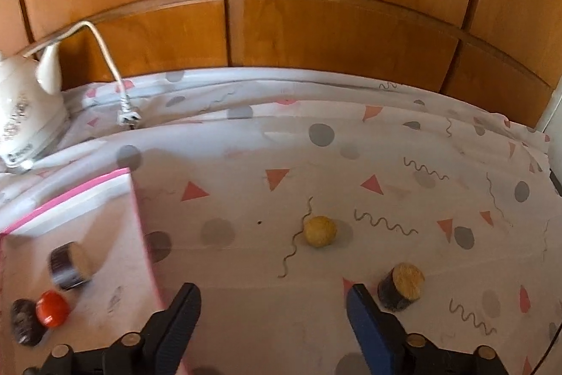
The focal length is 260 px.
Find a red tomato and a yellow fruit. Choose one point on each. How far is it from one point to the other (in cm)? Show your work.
Red tomato: at (56, 309), depth ≈ 14.2 cm
Yellow fruit: at (318, 228), depth ≈ 20.8 cm
Gap in the image plane ≈ 21.5 cm
Depth gap = 20.8 - 14.2 = 6.6 cm
Straight-line distance = sqrt(gap in the image plane^2 + depth gap^2) = sqrt(21.5^2 + 6.6^2) = 22.5 cm
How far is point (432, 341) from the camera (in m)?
0.169
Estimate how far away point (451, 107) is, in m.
0.382
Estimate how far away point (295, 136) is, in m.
0.291
